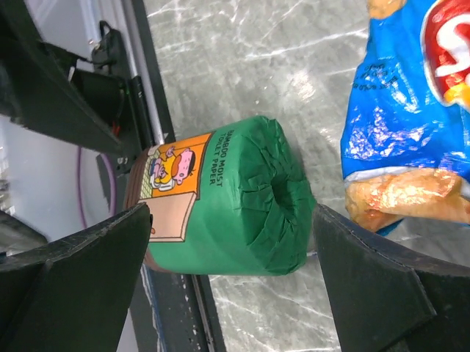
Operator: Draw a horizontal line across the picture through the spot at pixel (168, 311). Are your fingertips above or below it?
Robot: above
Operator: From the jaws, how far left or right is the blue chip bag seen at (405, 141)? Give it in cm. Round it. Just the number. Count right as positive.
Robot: 9
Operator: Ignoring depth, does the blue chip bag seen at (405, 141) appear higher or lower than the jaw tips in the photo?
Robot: higher
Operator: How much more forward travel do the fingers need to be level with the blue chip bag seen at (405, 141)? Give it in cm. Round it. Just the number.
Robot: 2
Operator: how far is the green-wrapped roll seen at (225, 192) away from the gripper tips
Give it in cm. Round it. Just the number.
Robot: 2
